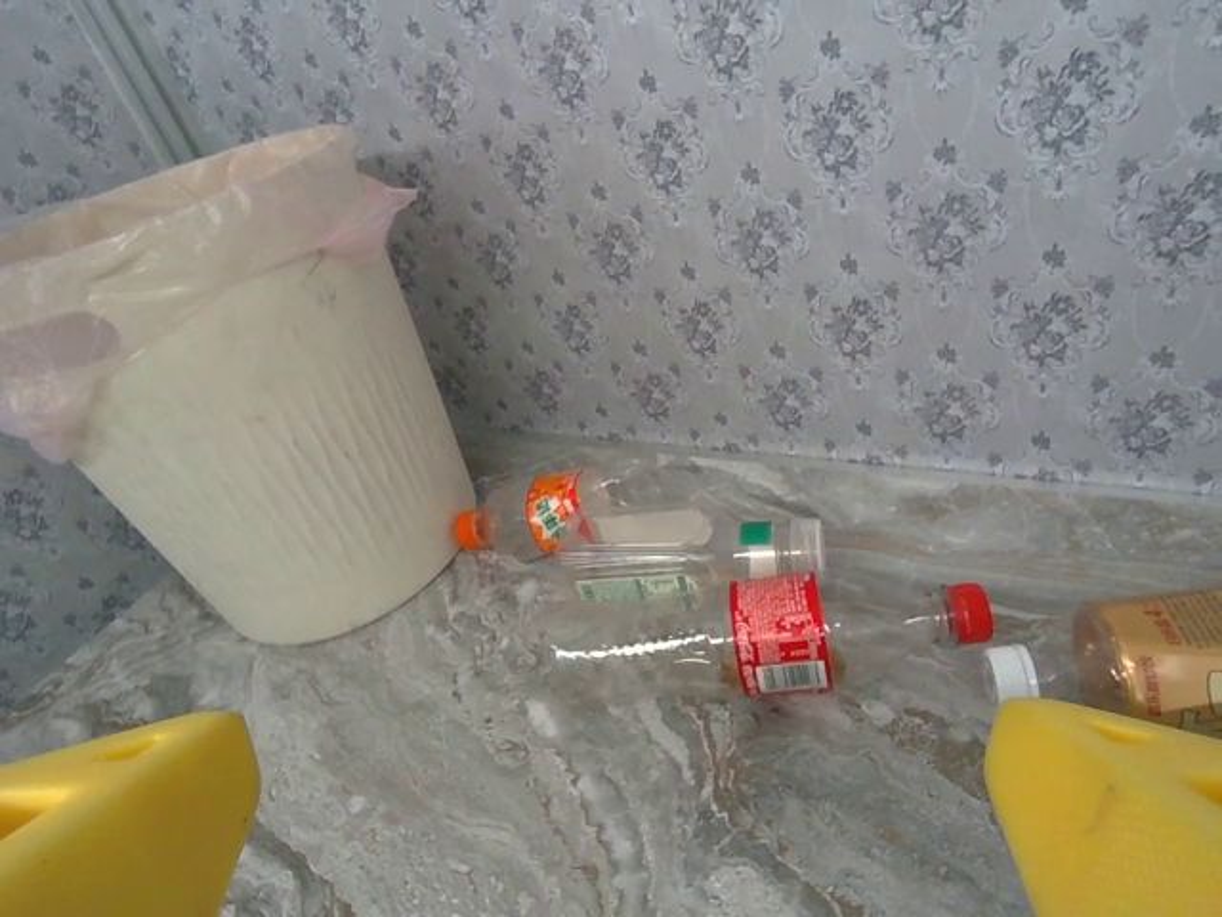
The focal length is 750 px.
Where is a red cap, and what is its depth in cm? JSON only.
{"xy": [969, 610], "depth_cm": 36.6}
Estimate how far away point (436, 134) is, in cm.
57.3
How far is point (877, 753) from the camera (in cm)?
36.5
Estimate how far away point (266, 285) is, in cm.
41.0
